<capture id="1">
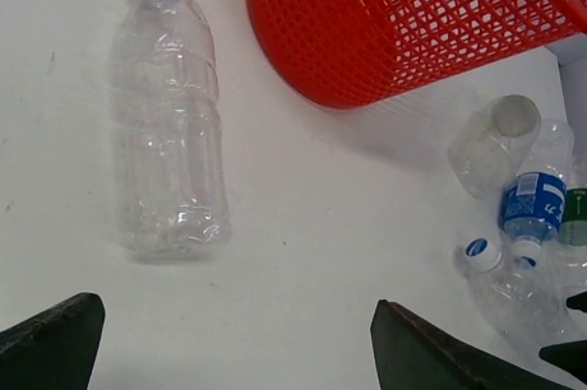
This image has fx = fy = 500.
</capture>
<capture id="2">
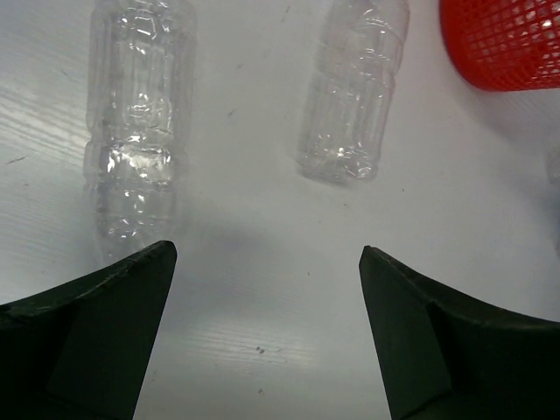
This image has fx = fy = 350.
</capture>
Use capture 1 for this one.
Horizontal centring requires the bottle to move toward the right.
